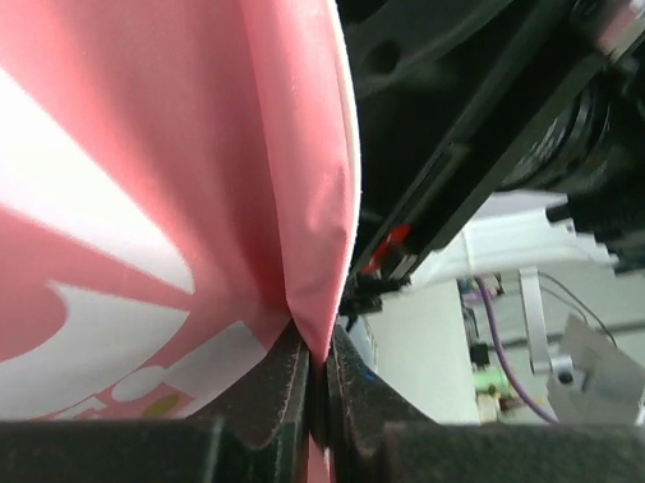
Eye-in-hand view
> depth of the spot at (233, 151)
That's 0.129 m.
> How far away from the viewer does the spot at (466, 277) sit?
I'd say 0.465 m.
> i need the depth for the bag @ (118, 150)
Its depth is about 0.126 m.
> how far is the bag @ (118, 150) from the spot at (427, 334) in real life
That's roughly 2.464 m.
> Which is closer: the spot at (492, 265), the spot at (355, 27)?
Going with the spot at (355, 27).
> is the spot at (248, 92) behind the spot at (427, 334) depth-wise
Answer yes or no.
no
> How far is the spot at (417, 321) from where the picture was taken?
It's 2.520 m away.
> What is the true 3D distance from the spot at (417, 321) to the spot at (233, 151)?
Estimated: 2.481 m.
